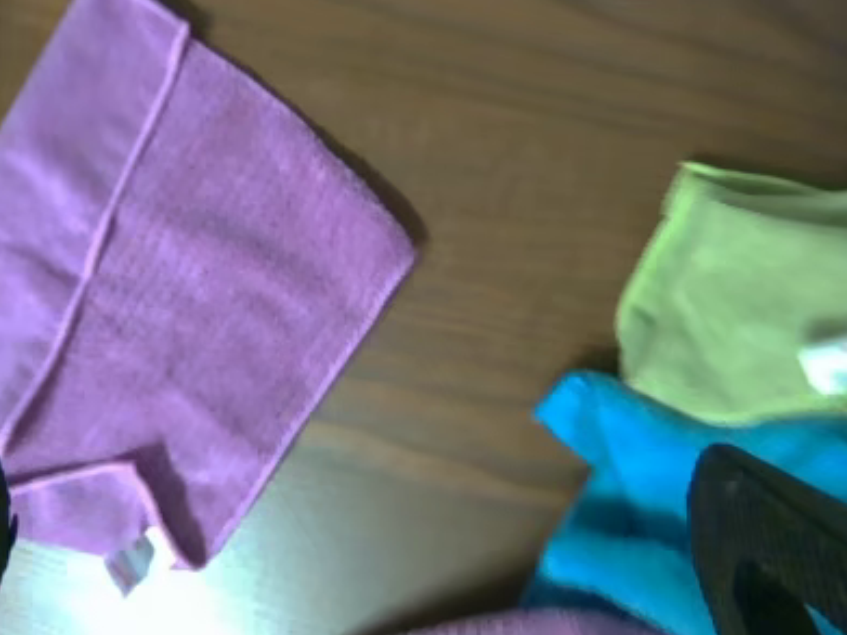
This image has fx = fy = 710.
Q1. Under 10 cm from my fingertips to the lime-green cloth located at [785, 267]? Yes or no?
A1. No.

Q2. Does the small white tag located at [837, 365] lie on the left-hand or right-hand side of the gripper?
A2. Right.

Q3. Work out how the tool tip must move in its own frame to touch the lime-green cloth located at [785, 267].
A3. 17.9 cm right, then 5.4 cm down, then 18.1 cm forward.

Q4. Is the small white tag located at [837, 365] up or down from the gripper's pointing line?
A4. Down.

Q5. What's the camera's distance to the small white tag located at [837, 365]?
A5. 28.0 cm.

